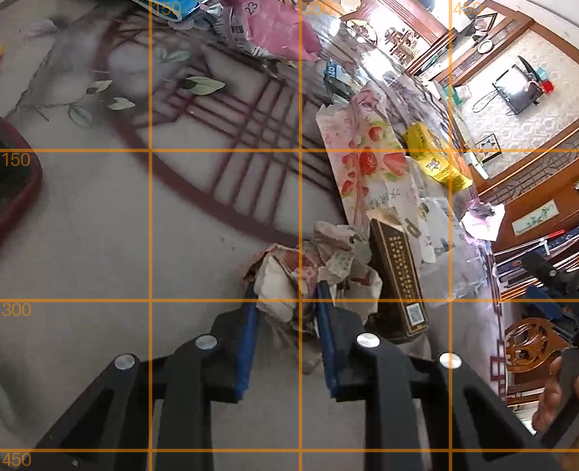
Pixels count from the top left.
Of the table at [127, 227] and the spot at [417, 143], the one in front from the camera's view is the table at [127, 227].
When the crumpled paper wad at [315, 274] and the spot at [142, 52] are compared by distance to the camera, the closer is the crumpled paper wad at [315, 274].
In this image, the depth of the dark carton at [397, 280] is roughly 0.151 metres.
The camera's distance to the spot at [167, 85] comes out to 0.178 metres.
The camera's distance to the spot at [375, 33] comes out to 0.588 metres.
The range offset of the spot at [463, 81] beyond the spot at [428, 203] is 2.782 metres.
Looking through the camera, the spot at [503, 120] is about 2.245 metres away.
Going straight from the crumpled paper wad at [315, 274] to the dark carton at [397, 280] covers 0.059 metres.
